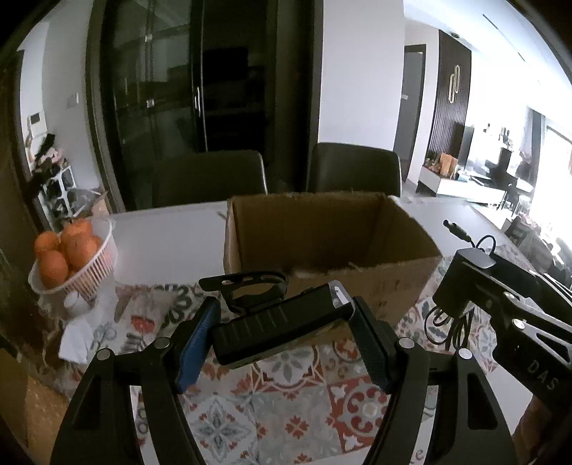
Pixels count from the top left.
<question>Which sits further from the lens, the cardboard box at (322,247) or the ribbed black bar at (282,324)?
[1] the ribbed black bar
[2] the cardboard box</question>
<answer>[2] the cardboard box</answer>
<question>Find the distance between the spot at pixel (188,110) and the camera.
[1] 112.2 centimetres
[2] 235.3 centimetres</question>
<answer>[1] 112.2 centimetres</answer>
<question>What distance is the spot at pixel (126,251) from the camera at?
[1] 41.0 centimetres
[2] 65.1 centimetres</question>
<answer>[1] 41.0 centimetres</answer>
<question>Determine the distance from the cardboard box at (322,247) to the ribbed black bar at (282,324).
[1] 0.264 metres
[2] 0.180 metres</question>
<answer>[1] 0.264 metres</answer>
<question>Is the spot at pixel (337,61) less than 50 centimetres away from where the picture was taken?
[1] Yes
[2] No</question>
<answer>[2] No</answer>
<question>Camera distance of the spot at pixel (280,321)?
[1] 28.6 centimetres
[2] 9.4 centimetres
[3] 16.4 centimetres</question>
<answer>[2] 9.4 centimetres</answer>
